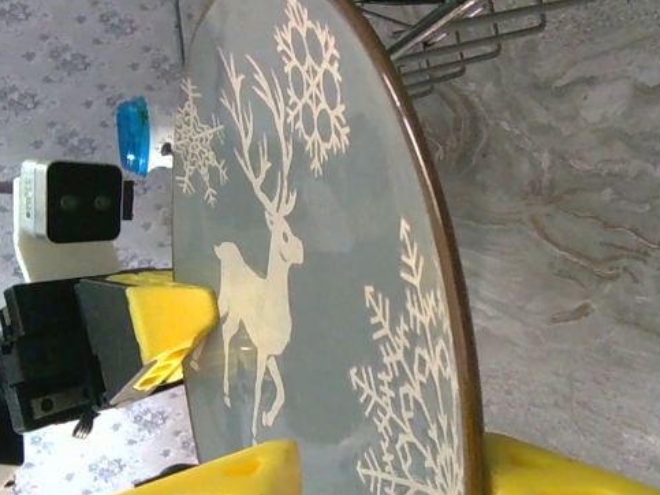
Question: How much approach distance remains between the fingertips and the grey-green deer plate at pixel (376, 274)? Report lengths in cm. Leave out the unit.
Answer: 2.5

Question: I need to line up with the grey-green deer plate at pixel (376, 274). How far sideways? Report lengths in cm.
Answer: 0.1 to the left

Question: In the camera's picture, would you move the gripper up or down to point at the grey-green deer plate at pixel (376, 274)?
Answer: up

